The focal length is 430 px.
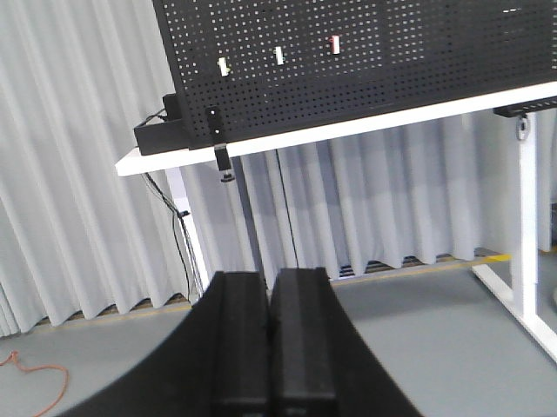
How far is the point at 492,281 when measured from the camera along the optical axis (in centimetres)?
169.8

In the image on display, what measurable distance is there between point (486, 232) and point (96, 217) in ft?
5.550

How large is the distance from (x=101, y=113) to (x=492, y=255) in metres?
1.749

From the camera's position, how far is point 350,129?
39.14 inches

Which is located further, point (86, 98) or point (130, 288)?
point (130, 288)

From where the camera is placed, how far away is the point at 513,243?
142.5 cm

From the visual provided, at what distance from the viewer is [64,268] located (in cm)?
193.6

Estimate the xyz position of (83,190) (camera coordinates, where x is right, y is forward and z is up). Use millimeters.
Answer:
(-769, 1783, -1)

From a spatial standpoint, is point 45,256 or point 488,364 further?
point 45,256

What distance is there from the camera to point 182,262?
6.217 feet

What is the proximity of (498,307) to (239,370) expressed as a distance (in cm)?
174.7

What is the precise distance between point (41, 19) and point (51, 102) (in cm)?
30.5

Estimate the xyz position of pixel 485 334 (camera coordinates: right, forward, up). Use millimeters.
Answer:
(721, 1443, -481)

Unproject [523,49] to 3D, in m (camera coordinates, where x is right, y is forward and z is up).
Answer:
(0.576, 0.977, 0.319)

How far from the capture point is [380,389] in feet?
0.237

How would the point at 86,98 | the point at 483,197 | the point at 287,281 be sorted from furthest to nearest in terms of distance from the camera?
the point at 483,197 → the point at 86,98 → the point at 287,281

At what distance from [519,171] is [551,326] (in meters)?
0.556

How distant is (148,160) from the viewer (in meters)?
1.033

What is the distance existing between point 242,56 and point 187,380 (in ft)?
3.137

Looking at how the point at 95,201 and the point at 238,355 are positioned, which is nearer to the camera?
the point at 238,355

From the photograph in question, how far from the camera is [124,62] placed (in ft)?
5.453

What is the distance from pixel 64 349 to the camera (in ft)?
5.858

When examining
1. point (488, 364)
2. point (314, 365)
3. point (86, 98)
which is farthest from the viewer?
point (86, 98)
